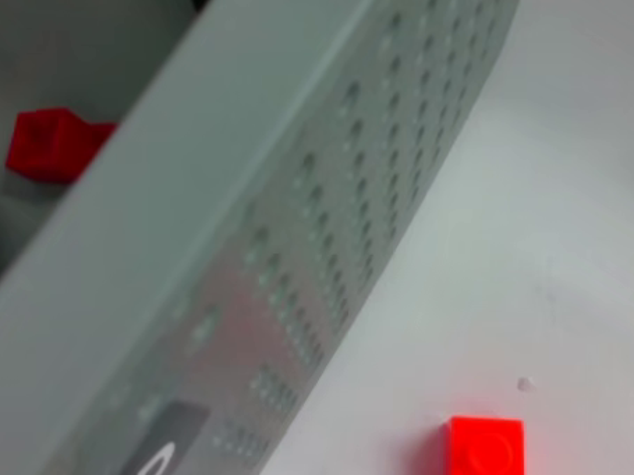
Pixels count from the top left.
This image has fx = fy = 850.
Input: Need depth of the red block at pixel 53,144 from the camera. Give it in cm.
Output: It's roughly 21.3 cm from the lens.
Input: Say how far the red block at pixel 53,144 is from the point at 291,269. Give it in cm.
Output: That's roughly 12.0 cm.
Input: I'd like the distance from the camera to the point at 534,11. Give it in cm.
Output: Around 22.8 cm.
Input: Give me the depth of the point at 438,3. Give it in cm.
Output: I'd estimate 11.4 cm.
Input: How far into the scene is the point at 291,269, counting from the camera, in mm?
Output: Looks like 115 mm.
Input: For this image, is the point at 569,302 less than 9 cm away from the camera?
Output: No.
